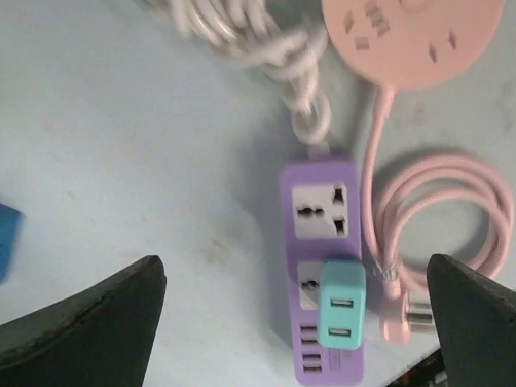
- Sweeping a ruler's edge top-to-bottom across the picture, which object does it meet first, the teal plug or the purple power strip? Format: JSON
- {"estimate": "the purple power strip"}
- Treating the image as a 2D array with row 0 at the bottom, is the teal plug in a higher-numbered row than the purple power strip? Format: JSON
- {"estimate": "no"}
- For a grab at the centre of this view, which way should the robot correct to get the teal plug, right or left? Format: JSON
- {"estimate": "right"}
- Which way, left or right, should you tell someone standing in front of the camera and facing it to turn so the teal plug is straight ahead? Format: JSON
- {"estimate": "left"}
